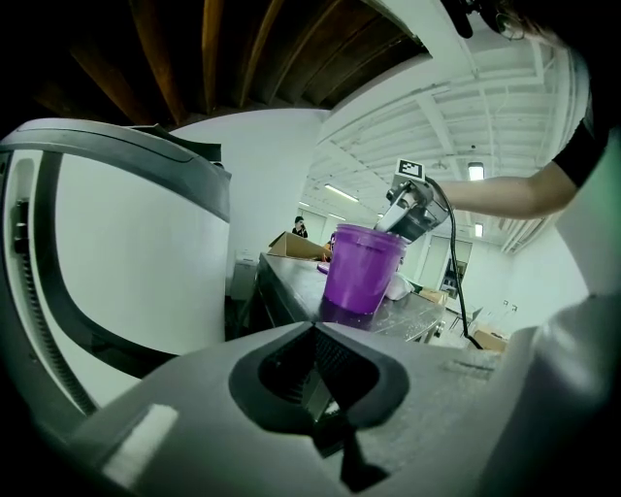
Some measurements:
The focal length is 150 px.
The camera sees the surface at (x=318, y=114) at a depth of 1.4 meters.
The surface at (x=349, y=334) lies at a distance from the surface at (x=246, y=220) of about 1.5 meters.
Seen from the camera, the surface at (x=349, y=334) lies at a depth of 0.1 meters.
